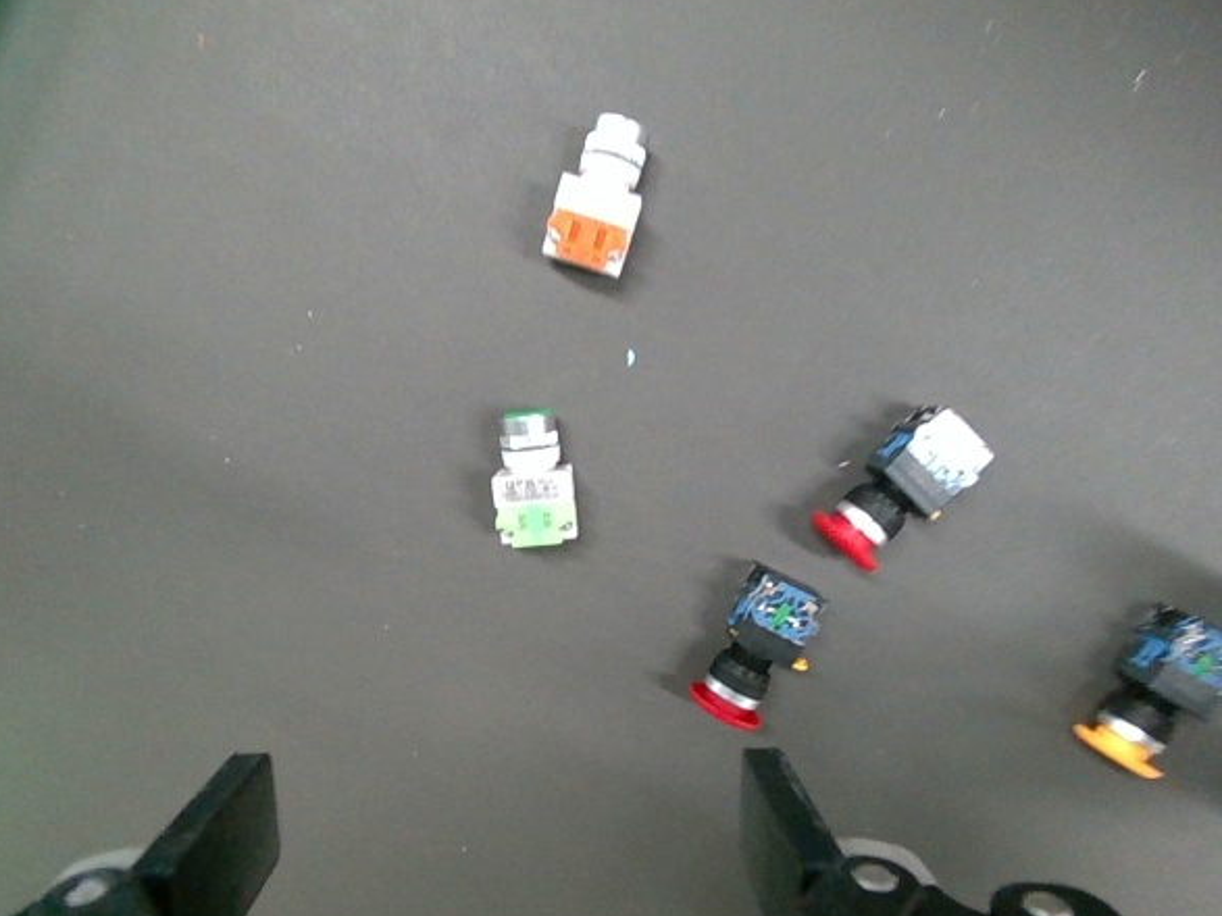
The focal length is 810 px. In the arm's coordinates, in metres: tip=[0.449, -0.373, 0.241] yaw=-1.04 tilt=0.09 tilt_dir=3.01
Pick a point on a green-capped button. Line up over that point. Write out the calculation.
Green-capped button: pixel (533, 488)
Going straight down, the gripper lands at: (570, 544)
Error right in the picture: about -0.014 m
Error up in the picture: about 0.033 m
Picture right, in the arm's axes = (cos(yaw), sin(yaw)) = (cos(-1.04), sin(-1.04)) = (0.506, -0.862)
Picture up, in the arm's axes = (-sin(yaw), cos(yaw)) = (0.862, 0.506)
Move = error right * picture right + error up * picture up = -0.014 * (0.506, -0.862) + 0.033 * (0.862, 0.506) = (0.021, 0.029) m
New position = tip + move = (0.449, -0.373) + (0.021, 0.029) = (0.470, -0.344) m
Distance to move = sqrt(0.021^2 + 0.029^2) = 0.036 m
Lined up before the move (within 0.02 m)? 0.036 >= 0.02, so no
